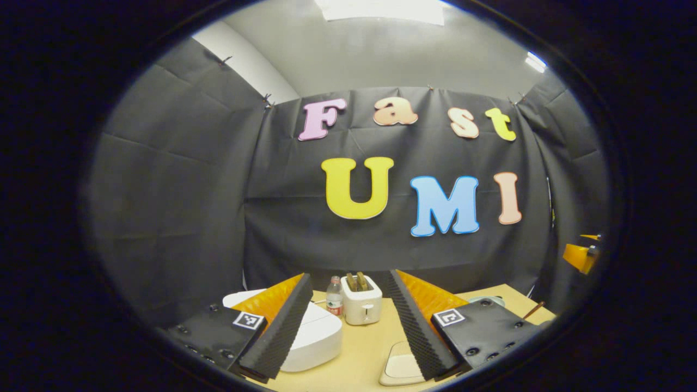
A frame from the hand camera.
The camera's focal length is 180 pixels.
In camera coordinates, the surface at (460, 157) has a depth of 55.0 cm.
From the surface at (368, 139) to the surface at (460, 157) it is 36.8 cm.
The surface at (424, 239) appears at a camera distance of 53.0 cm.
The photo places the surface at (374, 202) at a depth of 57.1 cm.
